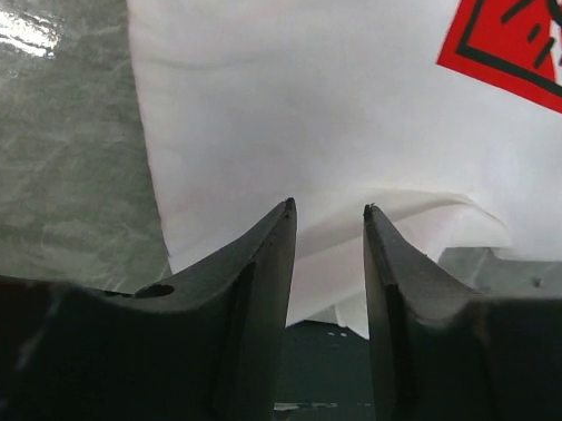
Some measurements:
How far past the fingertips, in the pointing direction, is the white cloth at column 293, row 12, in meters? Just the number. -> 0.101
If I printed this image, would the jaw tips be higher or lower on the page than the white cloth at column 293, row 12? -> Lower.
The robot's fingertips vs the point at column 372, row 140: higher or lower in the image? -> Lower.
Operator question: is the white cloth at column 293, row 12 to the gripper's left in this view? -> Yep.
